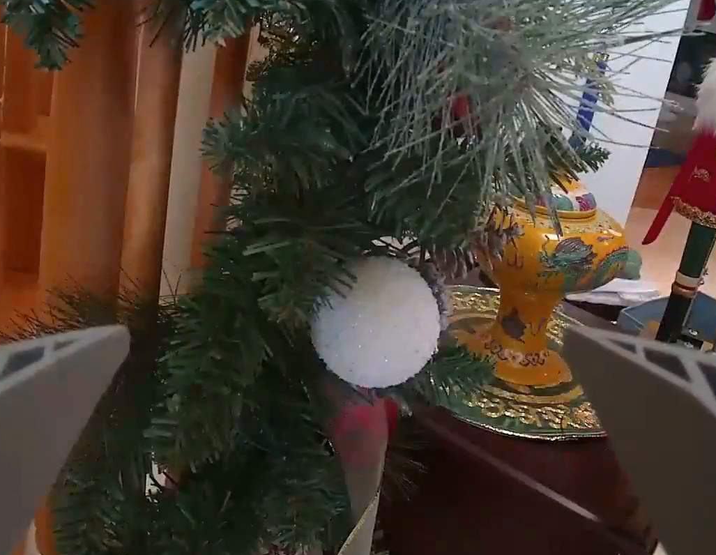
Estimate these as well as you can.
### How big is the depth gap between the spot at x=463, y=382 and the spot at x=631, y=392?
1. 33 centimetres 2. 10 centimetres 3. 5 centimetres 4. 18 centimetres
1

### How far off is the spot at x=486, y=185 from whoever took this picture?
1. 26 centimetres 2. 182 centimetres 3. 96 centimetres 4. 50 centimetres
1

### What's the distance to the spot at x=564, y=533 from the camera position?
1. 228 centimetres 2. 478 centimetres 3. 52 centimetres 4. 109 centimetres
3

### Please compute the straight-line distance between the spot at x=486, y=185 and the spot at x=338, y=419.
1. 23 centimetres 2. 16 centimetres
1

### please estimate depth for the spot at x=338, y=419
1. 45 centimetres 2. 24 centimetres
1

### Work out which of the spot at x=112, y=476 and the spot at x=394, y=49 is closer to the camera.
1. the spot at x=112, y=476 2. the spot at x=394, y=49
2

